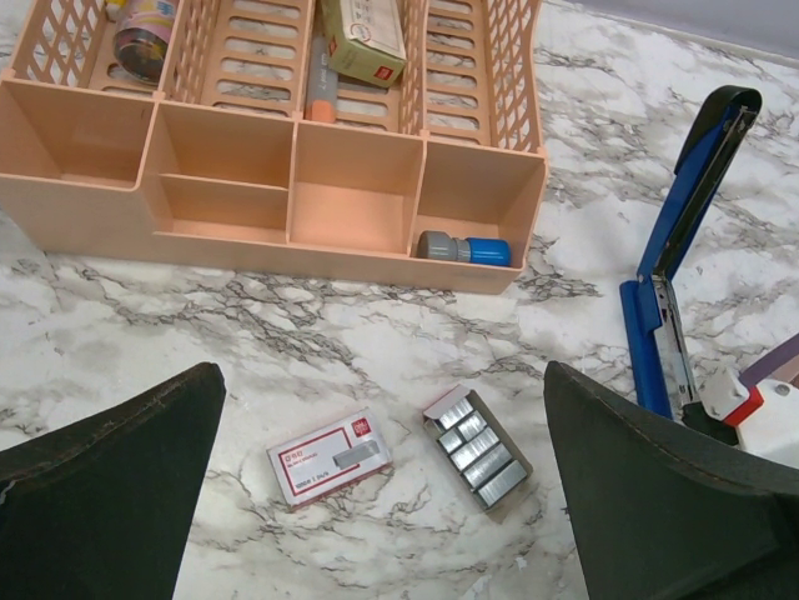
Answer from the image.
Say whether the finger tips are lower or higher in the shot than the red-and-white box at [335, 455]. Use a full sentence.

In the shot, the finger tips appear higher than the red-and-white box at [335, 455].

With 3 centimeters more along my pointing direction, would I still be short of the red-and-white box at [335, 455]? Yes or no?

yes

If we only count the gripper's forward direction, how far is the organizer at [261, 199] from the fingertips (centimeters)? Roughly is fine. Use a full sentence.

The forward distance from the fingertips along the gripper's axis to the organizer at [261, 199] is 20 centimeters.

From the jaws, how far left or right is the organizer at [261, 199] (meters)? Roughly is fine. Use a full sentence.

The side offset from the fingertips to the organizer at [261, 199] works out to 0.09 meters left.

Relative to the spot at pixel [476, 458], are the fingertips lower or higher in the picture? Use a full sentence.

In the picture, the fingertips appear higher than the spot at pixel [476, 458].

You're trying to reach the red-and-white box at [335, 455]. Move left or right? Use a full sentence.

With the gripper as reference, the red-and-white box at [335, 455] sits to the left.

